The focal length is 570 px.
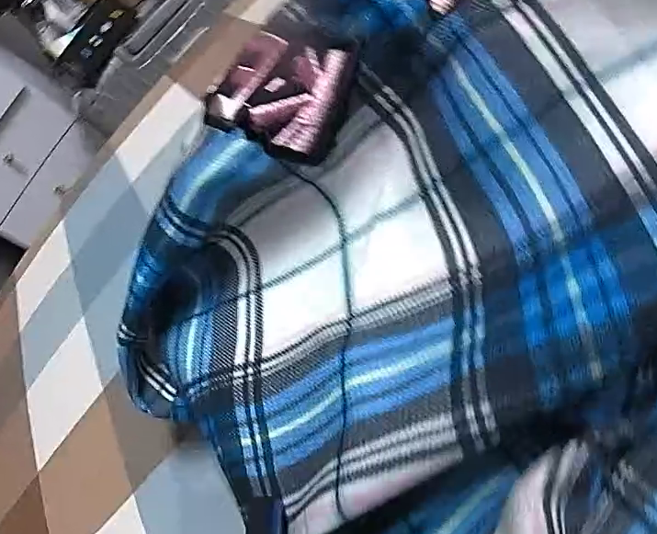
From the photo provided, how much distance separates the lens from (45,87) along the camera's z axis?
1083mm

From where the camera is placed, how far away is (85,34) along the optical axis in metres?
0.871

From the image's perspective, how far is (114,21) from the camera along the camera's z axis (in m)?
0.888

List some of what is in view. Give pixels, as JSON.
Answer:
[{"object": "plaid shirt", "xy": [524, 263]}, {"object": "checked tablecloth", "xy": [73, 410]}]

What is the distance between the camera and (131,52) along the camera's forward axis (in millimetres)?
905
